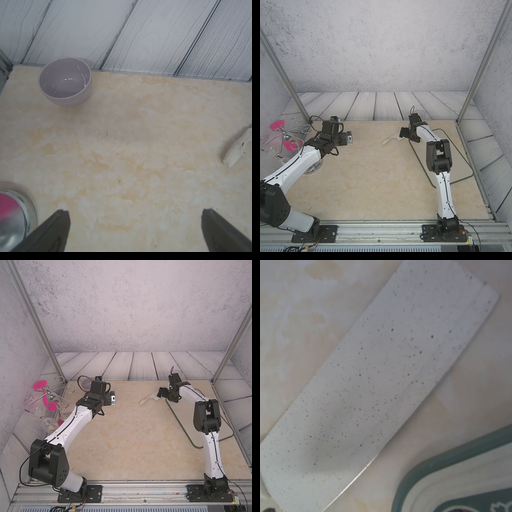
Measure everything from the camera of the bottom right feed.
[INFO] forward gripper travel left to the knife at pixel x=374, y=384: 48 mm
